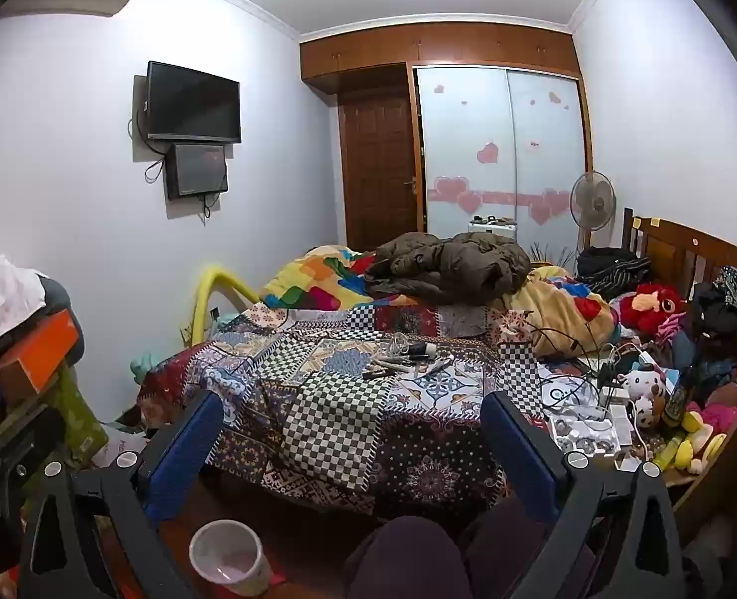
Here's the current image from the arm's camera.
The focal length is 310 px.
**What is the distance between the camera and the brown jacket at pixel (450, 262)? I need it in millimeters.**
885 mm

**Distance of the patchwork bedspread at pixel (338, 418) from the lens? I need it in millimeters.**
600 mm

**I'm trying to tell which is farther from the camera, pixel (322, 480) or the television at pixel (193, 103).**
the television at pixel (193, 103)

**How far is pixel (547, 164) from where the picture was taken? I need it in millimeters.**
2073 mm

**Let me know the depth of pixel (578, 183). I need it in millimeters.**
1620 mm

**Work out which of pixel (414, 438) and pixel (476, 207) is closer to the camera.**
pixel (414, 438)

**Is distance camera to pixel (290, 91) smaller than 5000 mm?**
yes

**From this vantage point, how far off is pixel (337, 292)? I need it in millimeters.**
1171 mm

